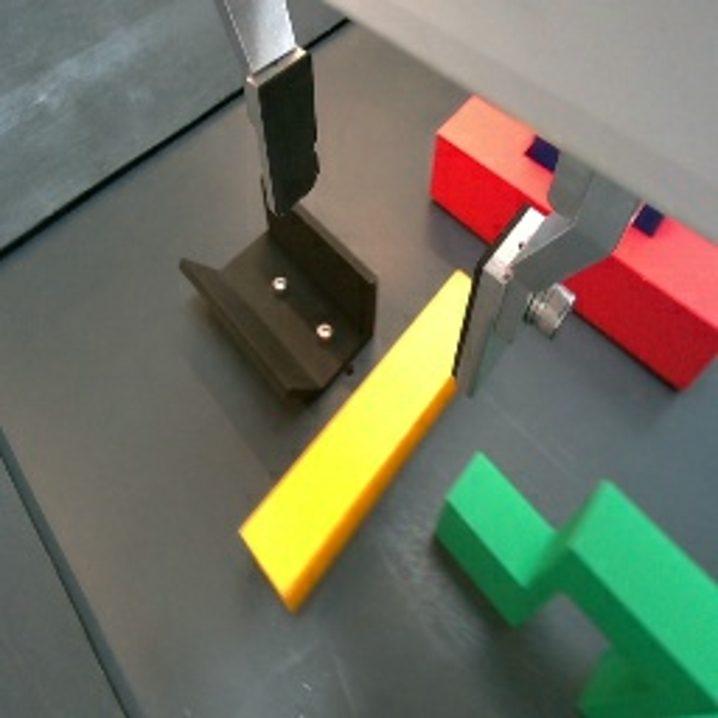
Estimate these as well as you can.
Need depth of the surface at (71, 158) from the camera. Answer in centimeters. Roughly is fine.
39 cm
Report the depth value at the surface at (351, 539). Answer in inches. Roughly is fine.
11 in
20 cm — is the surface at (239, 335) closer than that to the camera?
No
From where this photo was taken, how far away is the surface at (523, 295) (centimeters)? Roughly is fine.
11 cm
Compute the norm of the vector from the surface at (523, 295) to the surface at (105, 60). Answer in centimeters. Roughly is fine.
44 cm
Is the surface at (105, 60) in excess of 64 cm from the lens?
No
